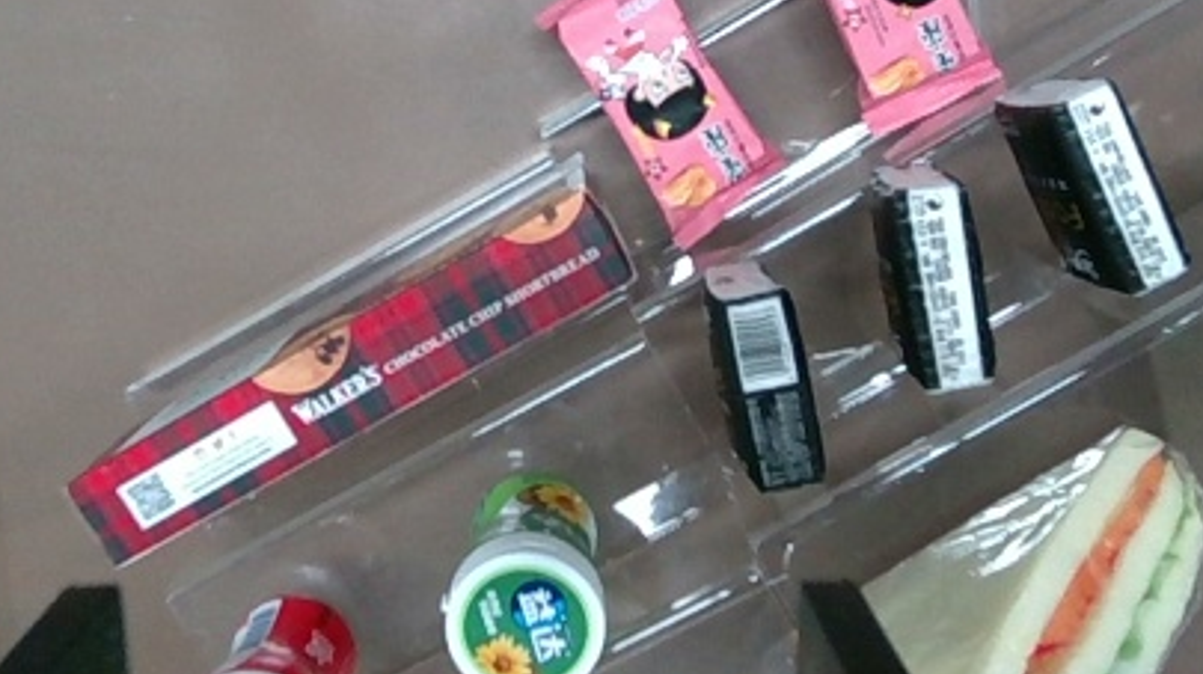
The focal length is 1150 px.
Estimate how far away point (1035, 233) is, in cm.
51.8
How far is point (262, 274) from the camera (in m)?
0.549
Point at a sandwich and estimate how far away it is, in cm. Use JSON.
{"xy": [1044, 613], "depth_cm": 32.6}
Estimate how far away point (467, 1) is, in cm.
53.4
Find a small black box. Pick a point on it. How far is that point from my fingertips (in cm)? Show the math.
Where the fingertips would meet: at (472, 593), depth ≈ 15.5 cm
Small black box: at (758, 354), depth ≈ 40.0 cm
Ahead = object depth - fingertip depth = 40.0 - 15.5 = 24.5 cm
Right of the fingertips ≈ 8.5 cm
Down from the fingertips ≈ 0.1 cm
Distance = √(ahead² + right² + down²) = √(24.5² + 8.5² + 0.1²) = 25.9 cm
